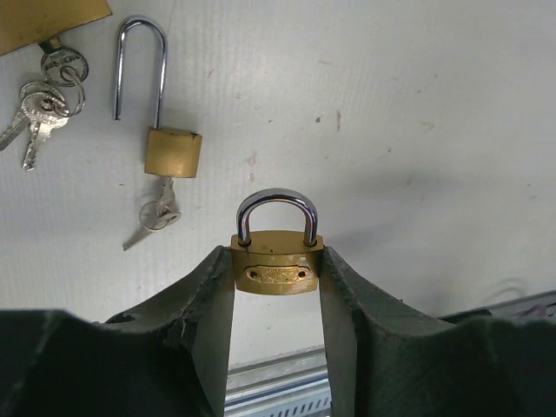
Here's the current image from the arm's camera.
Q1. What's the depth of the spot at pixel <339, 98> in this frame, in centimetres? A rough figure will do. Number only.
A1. 23

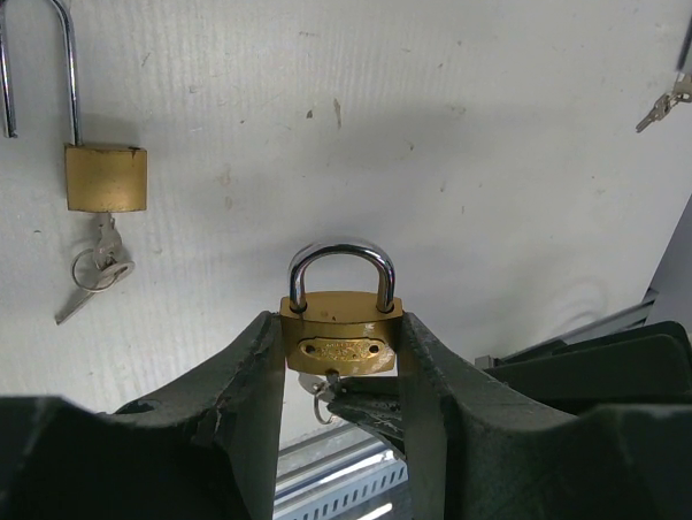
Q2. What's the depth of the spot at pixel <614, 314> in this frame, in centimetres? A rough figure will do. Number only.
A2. 55

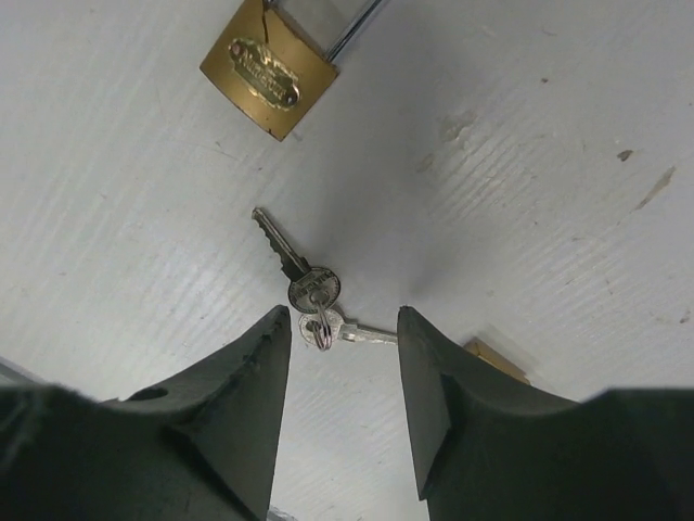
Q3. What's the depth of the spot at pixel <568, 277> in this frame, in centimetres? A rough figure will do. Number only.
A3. 15

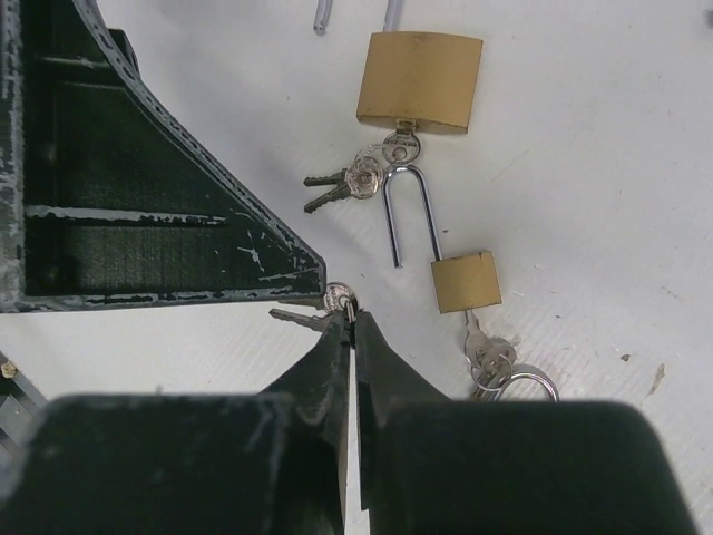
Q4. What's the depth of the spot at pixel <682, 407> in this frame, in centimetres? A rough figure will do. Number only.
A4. 20

